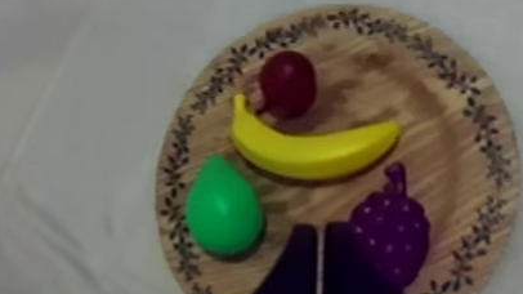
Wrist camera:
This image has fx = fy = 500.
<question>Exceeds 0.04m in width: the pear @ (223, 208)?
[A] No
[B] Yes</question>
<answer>B</answer>
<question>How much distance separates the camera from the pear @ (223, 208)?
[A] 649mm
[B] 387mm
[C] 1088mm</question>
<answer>B</answer>
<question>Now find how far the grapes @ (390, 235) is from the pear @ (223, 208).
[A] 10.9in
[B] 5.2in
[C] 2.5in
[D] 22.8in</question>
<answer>B</answer>
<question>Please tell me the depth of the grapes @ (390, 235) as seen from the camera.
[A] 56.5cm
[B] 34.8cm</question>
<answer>B</answer>
